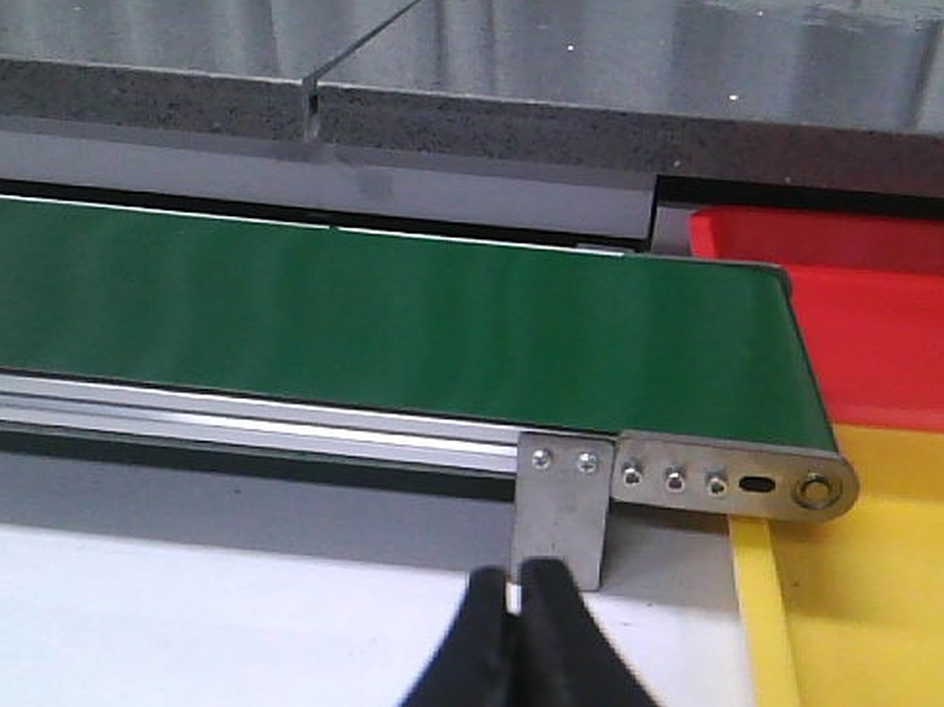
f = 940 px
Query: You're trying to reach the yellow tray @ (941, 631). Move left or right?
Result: Right
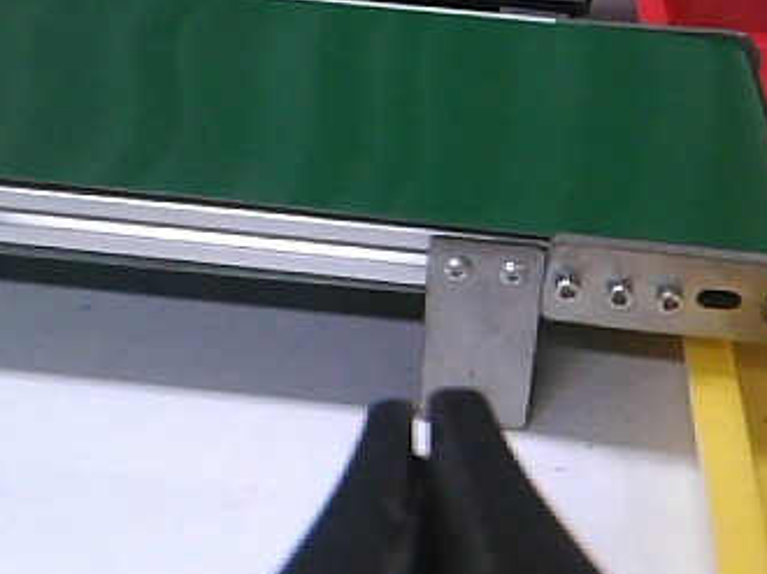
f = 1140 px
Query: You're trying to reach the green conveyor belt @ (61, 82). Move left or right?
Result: Left
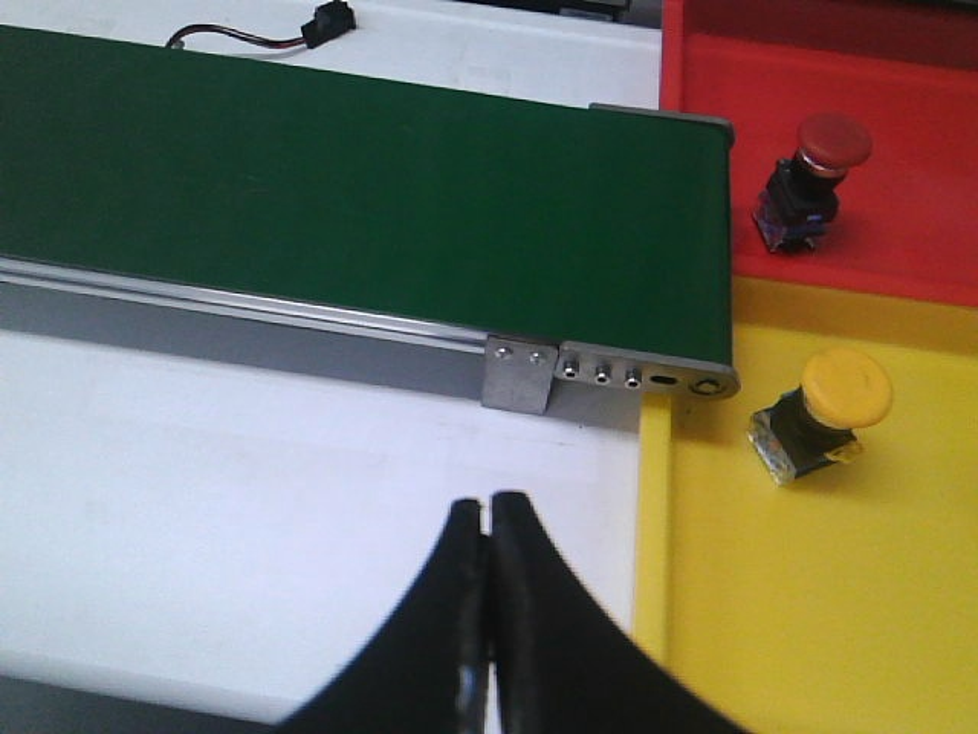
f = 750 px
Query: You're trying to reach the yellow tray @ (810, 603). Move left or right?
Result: Right
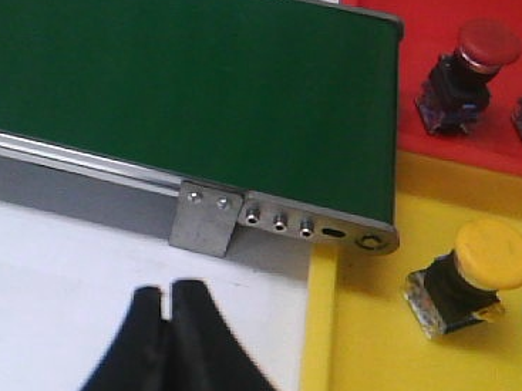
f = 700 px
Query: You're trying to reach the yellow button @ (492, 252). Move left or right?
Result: Right
